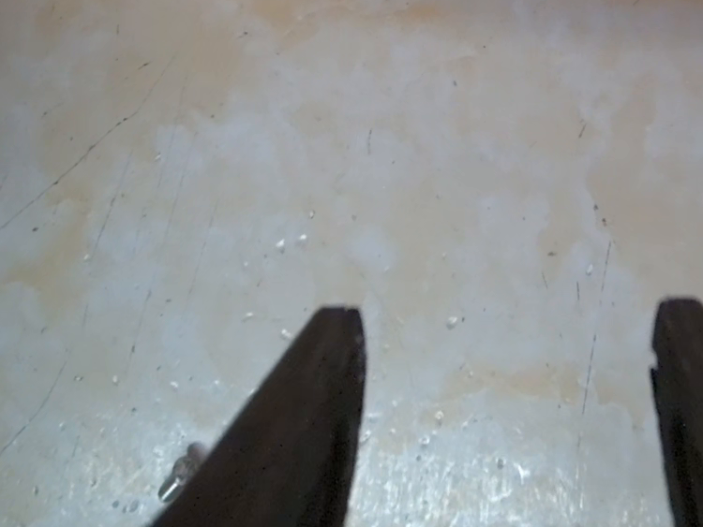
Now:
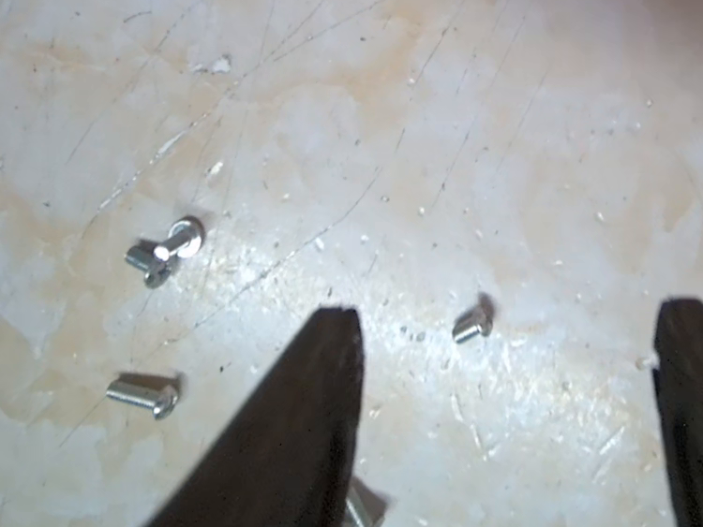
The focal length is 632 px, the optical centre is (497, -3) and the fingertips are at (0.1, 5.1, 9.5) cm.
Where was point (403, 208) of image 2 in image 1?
[97, 382]
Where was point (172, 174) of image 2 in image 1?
out of view
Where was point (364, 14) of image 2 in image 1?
[33, 205]
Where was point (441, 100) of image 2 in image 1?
[119, 266]
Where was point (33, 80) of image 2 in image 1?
out of view
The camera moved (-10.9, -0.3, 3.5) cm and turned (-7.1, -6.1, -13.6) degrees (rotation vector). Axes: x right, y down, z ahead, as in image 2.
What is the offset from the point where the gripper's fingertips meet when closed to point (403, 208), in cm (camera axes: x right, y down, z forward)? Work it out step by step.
Same point in image 1: (97, 382)
Lens distortion: small
Corrected for the turn = (97, 382) rotated by (7.1, 6.1, 13.6) degrees = (143, 180)
Shift in x = 143 - 403 = -260 px
Pixels from centre = 143 - 497 = -354 px
Depth = (focal length * move right - pixels from centre * move ahead) / shift = (632 * (-10.9) - (-354) * 3.5) / (-260) = (-6888.8 - (-1239)) / (-260) = -5649.8 / (-260) = 21.7 cm
Right of the camera: about -3.3 cm
Down from the camera: about 6.8 cm
From the fingertips = (right, down, depth) - fingertips = (-3.3, 6.8, 21.7) - (0.1, 5.1, 9.5) = (-3.4, 1.7, 12.2) cm
Between the fingers? no
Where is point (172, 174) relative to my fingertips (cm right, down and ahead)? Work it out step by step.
Same point in image 1: out of view, so can't triangulate
Depth: about 22.5 cm
Right of the camera: about -11.7 cm
Down from the camera: about 5.9 cm
From the fingertips = (right, down, depth) - fingertips = (-11.7, 5.9, 22.5) - (0.1, 5.1, 9.5) = (-11.8, 0.8, 13.0) cm
Between the fingers? no
